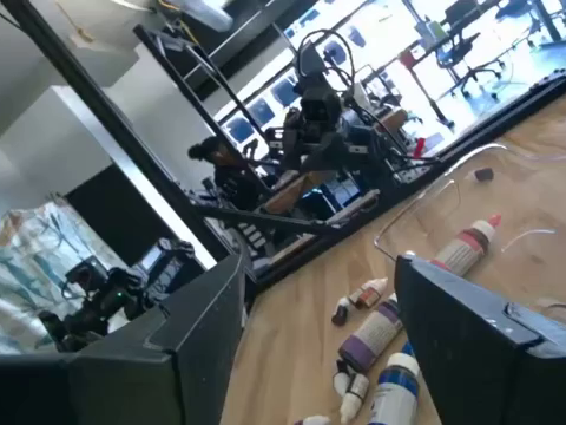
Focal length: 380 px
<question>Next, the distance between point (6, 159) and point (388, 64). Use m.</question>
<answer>It comes to 3.5 meters.</answer>
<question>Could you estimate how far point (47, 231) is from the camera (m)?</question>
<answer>The depth is 2.4 meters.</answer>
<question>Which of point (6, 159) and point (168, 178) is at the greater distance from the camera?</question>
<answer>Point (6, 159) is further away.</answer>
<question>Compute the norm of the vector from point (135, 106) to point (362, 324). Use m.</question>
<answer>About 3.7 meters.</answer>
